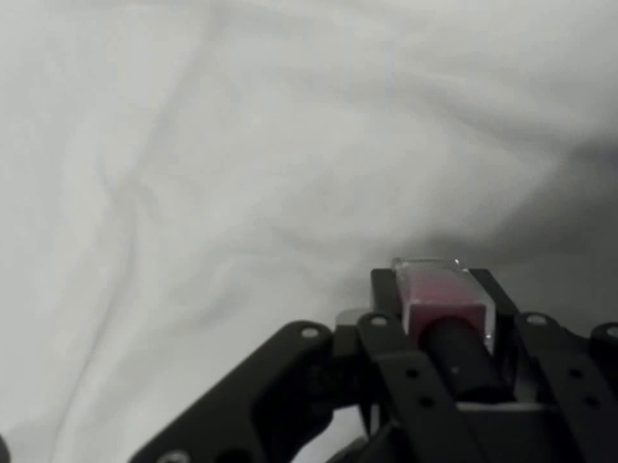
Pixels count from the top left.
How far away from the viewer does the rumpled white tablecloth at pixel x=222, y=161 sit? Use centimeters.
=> Estimated at 24.5 centimeters.
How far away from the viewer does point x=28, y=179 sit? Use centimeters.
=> Estimated at 30.0 centimeters.
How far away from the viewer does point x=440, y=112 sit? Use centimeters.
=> Estimated at 19.8 centimeters.
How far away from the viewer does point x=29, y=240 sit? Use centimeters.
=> Estimated at 30.5 centimeters.
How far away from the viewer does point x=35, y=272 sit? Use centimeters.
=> Estimated at 30.6 centimeters.
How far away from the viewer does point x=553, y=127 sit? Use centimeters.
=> Estimated at 18.2 centimeters.
